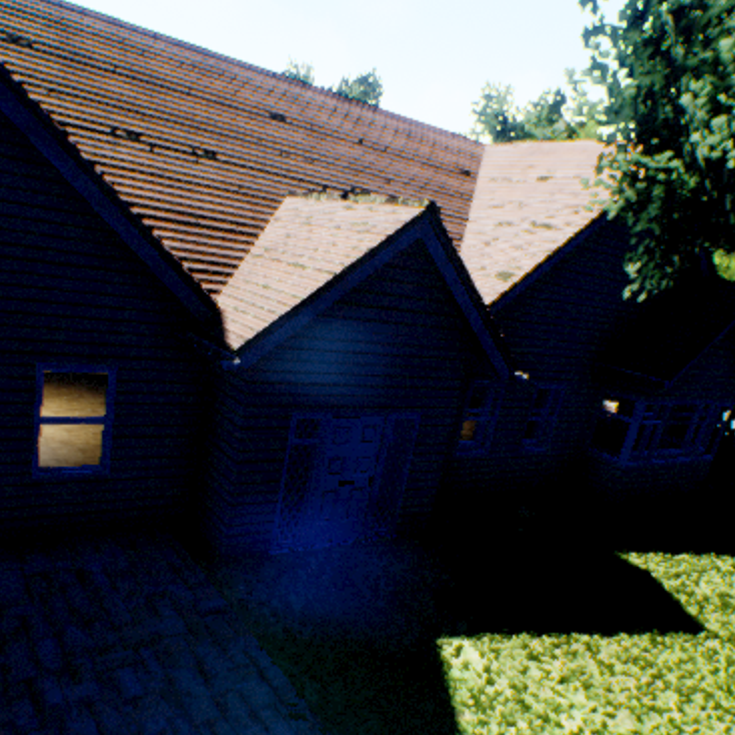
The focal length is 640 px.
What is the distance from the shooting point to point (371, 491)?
414 inches

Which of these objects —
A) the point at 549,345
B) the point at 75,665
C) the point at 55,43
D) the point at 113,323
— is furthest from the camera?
the point at 549,345

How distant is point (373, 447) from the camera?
10.4 meters

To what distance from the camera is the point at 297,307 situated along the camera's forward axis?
26.7 feet

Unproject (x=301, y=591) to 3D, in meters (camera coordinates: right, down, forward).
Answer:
(-0.94, 3.17, 8.60)

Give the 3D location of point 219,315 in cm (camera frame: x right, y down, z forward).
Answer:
(-205, -66, 875)

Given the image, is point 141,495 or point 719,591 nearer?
point 141,495

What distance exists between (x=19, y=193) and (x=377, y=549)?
284 inches

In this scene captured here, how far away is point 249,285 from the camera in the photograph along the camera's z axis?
9.20 meters

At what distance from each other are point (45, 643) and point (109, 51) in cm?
1000

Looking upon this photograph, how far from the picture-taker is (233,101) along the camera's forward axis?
42.2 ft

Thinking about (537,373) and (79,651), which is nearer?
(79,651)

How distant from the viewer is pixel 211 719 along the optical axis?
5.87 metres

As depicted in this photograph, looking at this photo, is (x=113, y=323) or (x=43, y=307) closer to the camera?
(x=43, y=307)

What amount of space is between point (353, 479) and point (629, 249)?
865cm

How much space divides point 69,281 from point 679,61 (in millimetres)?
6887

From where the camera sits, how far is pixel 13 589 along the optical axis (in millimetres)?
7253

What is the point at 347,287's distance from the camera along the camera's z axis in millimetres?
8617

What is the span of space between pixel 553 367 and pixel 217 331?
8.55 metres

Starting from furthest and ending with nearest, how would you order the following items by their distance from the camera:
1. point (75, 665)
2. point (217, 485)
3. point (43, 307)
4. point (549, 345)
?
point (549, 345) > point (217, 485) > point (43, 307) > point (75, 665)

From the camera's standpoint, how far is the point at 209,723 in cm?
581

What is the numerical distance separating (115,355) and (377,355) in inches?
150

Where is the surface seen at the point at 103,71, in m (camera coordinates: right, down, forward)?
(-4.51, -4.91, 11.18)
